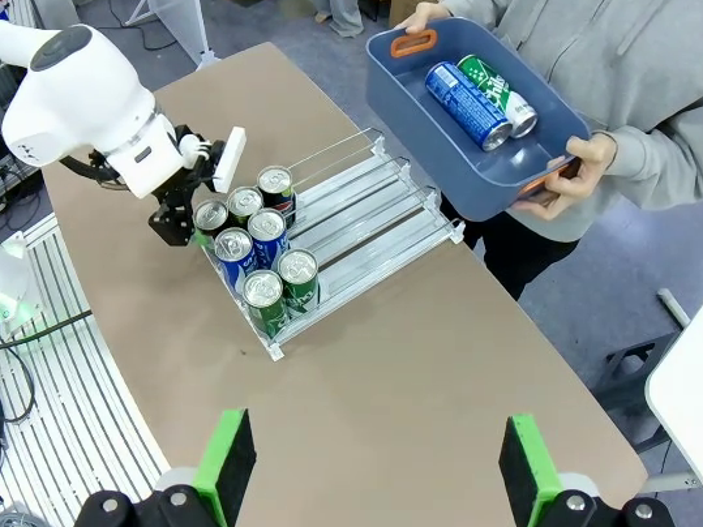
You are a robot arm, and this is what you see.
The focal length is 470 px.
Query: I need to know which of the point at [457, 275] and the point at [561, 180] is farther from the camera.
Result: The point at [457, 275].
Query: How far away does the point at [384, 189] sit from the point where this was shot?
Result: Maybe 83 centimeters.
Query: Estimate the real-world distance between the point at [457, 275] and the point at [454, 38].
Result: The distance is about 38 centimeters.
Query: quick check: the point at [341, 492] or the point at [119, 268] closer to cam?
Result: The point at [341, 492].
